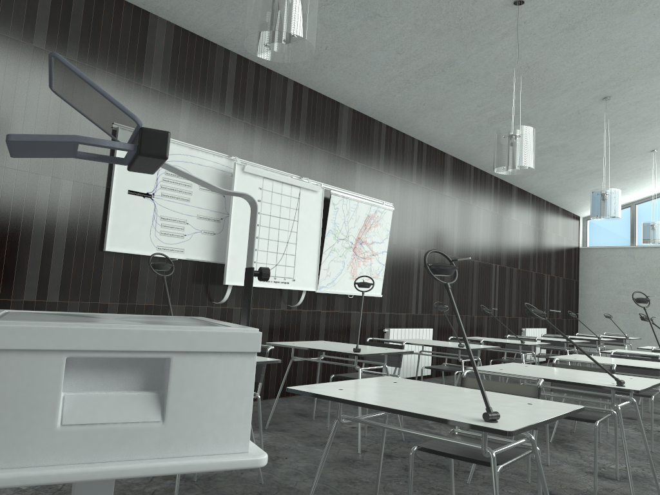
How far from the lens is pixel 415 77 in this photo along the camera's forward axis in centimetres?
631

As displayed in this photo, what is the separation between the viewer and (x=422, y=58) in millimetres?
6009

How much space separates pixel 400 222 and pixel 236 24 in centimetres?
337

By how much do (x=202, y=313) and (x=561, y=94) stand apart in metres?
5.29

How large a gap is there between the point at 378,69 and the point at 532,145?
1.92 metres

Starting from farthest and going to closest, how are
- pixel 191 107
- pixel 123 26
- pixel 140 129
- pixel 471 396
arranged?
pixel 191 107
pixel 123 26
pixel 471 396
pixel 140 129

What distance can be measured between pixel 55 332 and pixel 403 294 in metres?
6.58

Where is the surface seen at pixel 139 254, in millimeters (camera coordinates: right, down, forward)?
(-1490, 53, 4473)

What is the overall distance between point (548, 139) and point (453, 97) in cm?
248

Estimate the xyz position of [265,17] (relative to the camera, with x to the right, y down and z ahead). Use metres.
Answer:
(-0.31, -1.11, 2.75)

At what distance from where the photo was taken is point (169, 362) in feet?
3.71

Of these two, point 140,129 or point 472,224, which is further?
point 472,224

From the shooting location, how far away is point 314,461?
11.7 feet

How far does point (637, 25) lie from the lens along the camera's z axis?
607 centimetres

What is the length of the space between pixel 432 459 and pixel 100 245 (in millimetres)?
2830

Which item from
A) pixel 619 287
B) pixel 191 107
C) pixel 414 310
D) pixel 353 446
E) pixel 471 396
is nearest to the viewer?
pixel 471 396

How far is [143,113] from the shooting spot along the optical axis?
4.61m

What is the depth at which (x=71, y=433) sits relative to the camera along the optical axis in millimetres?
1051

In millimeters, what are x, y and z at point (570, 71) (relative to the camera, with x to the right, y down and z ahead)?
(2838, -2076, 6757)

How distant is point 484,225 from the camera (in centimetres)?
932

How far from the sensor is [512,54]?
621cm

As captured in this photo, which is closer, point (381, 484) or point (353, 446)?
point (381, 484)

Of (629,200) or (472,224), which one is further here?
(629,200)
